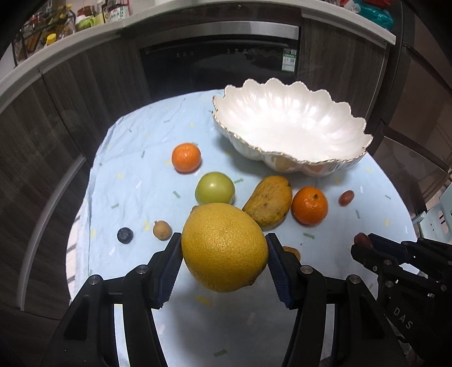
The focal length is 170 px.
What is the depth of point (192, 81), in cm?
56.0
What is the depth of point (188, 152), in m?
0.243
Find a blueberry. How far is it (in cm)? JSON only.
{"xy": [124, 236], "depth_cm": 19.1}
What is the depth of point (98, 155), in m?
0.294
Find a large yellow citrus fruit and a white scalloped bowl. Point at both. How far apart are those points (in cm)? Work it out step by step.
Large yellow citrus fruit: pixel (225, 251), depth: about 9.1 cm
White scalloped bowl: pixel (292, 128), depth: about 31.1 cm
Difference in the image plane: about 21.2 cm
Depth difference = 31.1 - 9.1 = 22.0 cm
Straight-line distance = sqrt(difference in the image plane^2 + depth difference^2) = sqrt(21.2^2 + 22.0^2) = 30.6 cm
